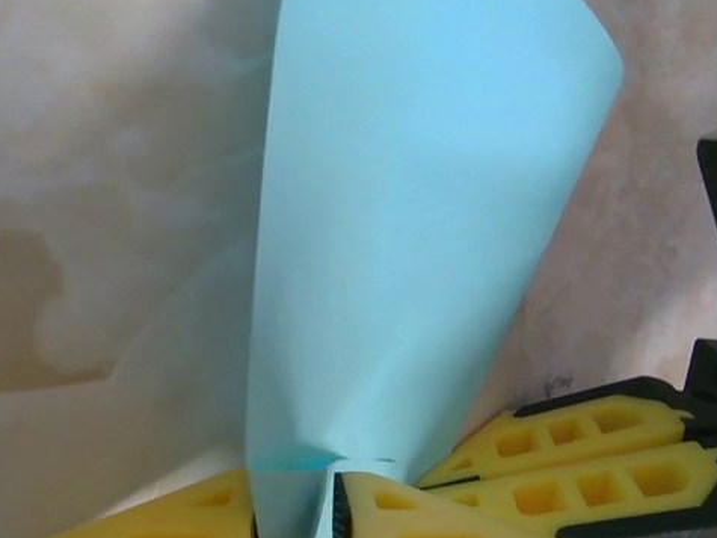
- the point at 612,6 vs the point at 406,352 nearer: The point at 406,352
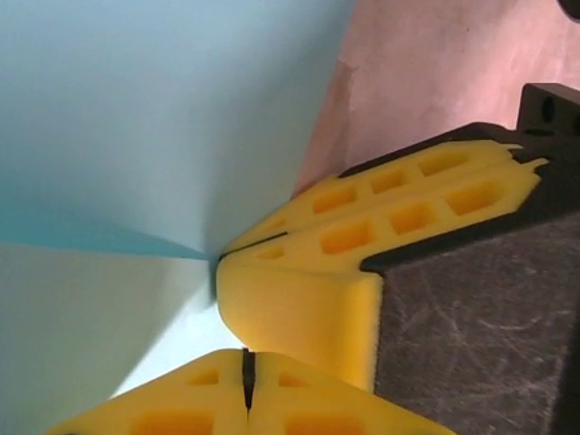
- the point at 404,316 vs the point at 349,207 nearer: The point at 404,316
